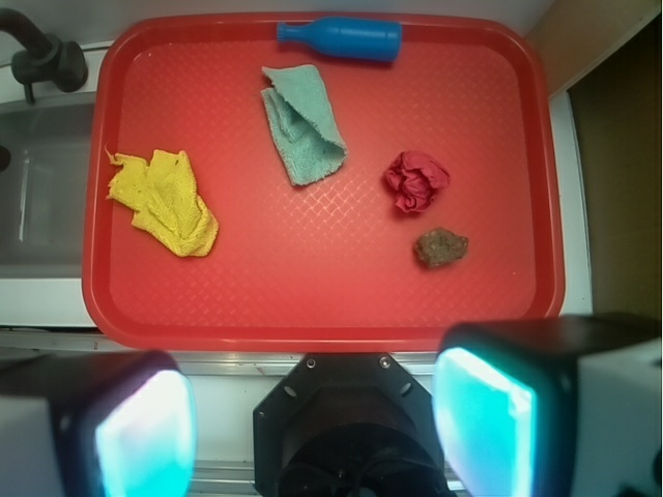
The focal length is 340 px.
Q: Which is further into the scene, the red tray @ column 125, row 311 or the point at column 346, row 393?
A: Probably the red tray @ column 125, row 311.
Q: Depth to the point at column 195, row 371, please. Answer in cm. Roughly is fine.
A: Maybe 29 cm.
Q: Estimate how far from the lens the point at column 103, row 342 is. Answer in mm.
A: The camera is 286 mm from the point at column 103, row 342.
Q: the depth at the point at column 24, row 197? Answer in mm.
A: It's roughly 315 mm from the lens.
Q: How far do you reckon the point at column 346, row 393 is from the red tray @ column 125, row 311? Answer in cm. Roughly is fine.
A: Looks like 20 cm.
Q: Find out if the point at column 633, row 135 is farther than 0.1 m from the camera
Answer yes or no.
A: yes
